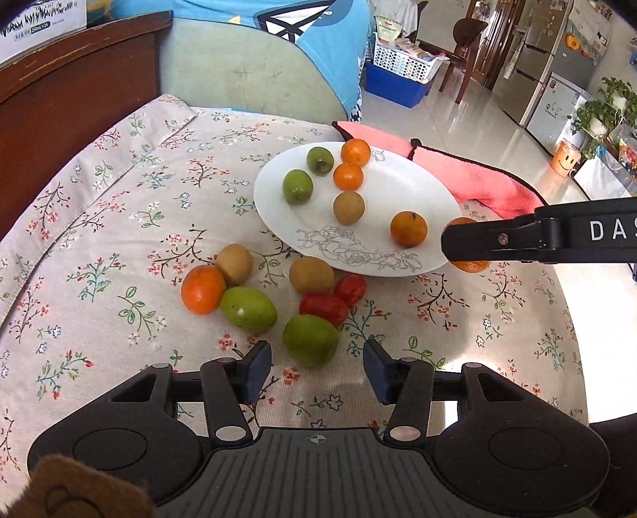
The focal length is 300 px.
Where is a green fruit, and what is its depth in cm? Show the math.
Pixel: (311, 339)
Opposite edges: (285, 326), (333, 353)
Span in the image = √((333 − 285)² + (353 − 326)²) = 55 px
Real span ≈ 3.2 cm
Distance from the camera = focal length × real span ÷ span in the image = 300 × 3.2 ÷ 55 = 17.5 cm
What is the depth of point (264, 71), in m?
0.354
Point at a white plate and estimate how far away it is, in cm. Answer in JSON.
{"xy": [406, 187], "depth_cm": 30.6}
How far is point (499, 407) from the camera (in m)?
0.064
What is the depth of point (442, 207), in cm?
28.3
